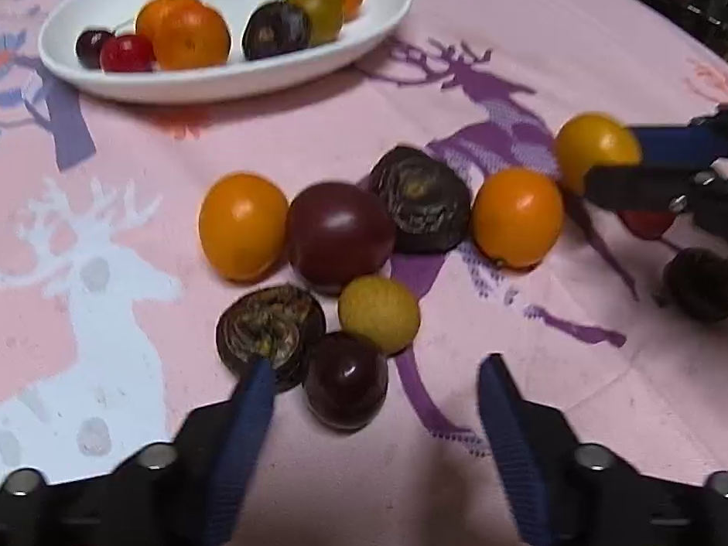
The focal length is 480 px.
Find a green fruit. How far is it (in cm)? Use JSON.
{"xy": [378, 310], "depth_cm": 14.6}
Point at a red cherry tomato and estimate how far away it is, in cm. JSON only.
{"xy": [649, 226], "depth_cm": 19.9}
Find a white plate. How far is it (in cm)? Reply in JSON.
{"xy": [111, 2], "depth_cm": 28.8}
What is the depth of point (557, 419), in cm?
8.9
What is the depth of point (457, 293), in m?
0.179
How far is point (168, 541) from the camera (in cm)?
5.9
